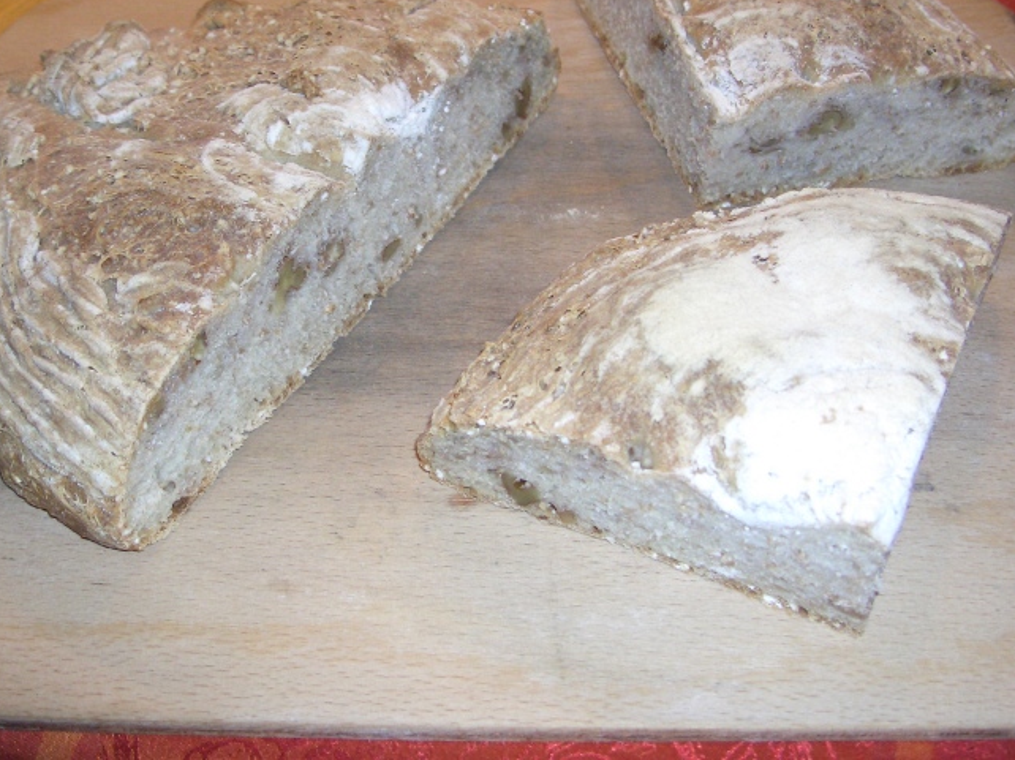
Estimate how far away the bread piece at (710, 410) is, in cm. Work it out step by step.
Endpoints: (427, 421), (882, 581)
Physical size: about 13.7 cm
Size in pixels = sqrt((882 - 427)^2 + (581 - 421)^2) = 482 px
Focal length: about 1420 px
Distance from the camera = focal length * physical size / size in pixels = 1420 * 13.7 / 482 = 40.4 cm
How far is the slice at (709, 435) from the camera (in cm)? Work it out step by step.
Endpoints: (433, 409), (885, 569)
Physical size: about 13.7 cm
Size in pixels = sqrt((885 - 433)^2 + (569 - 409)^2) = 479 px
Distance from the camera = focal length * physical size / size in pixels = 1420 * 13.7 / 479 = 40.6 cm
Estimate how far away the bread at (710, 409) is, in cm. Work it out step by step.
Endpoints: (435, 408), (885, 568)
Physical size: about 13.6 cm
Size in pixels = sqrt((885 - 435)^2 + (568 - 408)^2) = 478 px
Distance from the camera = focal length * physical size / size in pixels = 1420 * 13.6 / 478 = 40.4 cm
